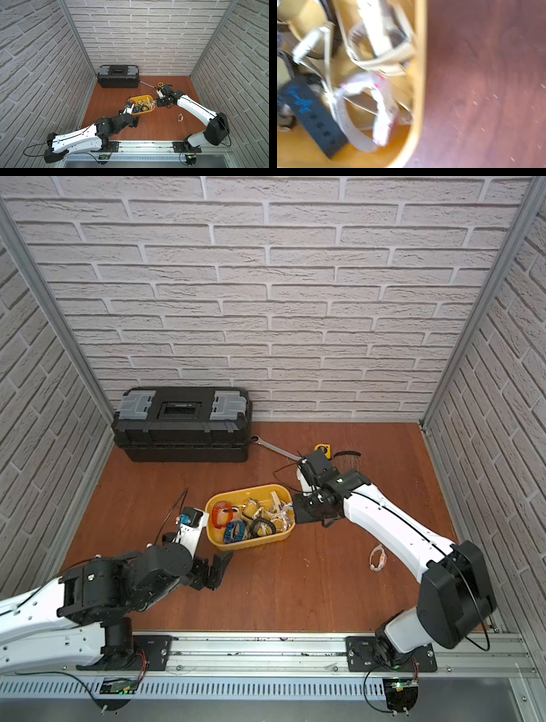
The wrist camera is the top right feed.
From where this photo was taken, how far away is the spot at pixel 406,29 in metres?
About 0.181 metres
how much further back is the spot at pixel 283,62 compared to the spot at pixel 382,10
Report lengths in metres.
About 0.051 metres
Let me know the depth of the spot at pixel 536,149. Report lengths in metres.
About 0.198 metres
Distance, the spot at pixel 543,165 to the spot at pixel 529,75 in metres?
About 0.074 metres
